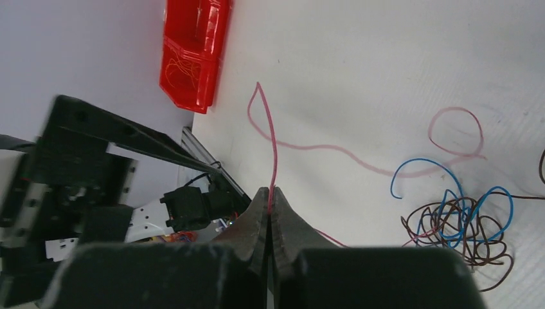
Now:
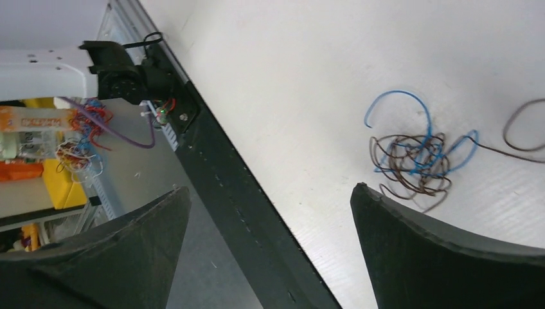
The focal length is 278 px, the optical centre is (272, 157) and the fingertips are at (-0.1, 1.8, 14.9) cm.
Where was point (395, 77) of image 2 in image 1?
[405, 148]
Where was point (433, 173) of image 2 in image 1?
[485, 238]
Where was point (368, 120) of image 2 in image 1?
[395, 192]
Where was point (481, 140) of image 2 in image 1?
[517, 192]
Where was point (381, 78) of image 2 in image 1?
[392, 153]
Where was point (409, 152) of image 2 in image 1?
[447, 219]
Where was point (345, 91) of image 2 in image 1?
[365, 171]
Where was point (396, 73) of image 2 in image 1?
[405, 145]
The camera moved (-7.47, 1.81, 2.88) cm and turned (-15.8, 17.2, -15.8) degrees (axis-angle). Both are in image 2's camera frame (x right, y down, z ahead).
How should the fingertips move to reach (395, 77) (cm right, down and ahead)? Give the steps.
Same point in image 1: (405, 148)
Lens distortion: small
With the camera's turn undone = (405, 148) rotated by (15.8, -17.2, 15.8) degrees = (324, 98)
Shift in x = 324 − 395 = -71 px
Pixels from centre = 324 − 272 = 52 px
Depth = (focal length × move right − pixels from centre × move ahead) ÷ shift = (278 × (-7.47) − 52 × 2.88) ÷ (-71) = (-2076.66 − 149.76) ÷ (-71) = -2226.42 ÷ (-71) = 31.4 cm
Right of the camera = (x − centre x) × depth ÷ focal length = (395 − 272) × 31.4 ÷ 278 = 13.9 cm
Down from the camera = (y − centre y) × depth ÷ focal length = (77 − 157) × 31.4 ÷ 278 = -9.0 cm
From the fingertips = (right, down, depth) − fingertips = (13.9, -9.0, 31.4) − (-0.1, 1.8, 14.9) = (14.0, -10.8, 16.5) cm
Between the fingers? no
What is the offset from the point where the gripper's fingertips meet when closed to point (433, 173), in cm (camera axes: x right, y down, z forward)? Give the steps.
Same point in image 1: (485, 238)
Lens distortion: small
With the camera's turn undone = (485, 238) rotated by (15.8, -17.2, 15.8) degrees = (354, 188)
Shift in x = 354 − 433 = -79 px
Pixels from centre = 354 − 272 = 82 px
Depth = (focal length × move right − pixels from centre × move ahead) ÷ shift = (278 × (-7.47) − 82 × 2.88) ÷ (-79) = (-2076.66 − 236.16) ÷ (-79) = -2312.82 ÷ (-79) = 29.3 cm
Right of the camera = (x − centre x) × depth ÷ focal length = (433 − 272) × 29.3 ÷ 278 = 17.0 cm
Down from the camera = (y − centre y) × depth ÷ focal length = (173 − 157) × 29.3 ÷ 278 = 1.7 cm
From the fingertips = (right, down, depth) − fingertips = (17.0, 1.7, 29.3) − (-0.1, 1.8, 14.9) = (17.1, -0.1, 14.4) cm
Between the fingers? no
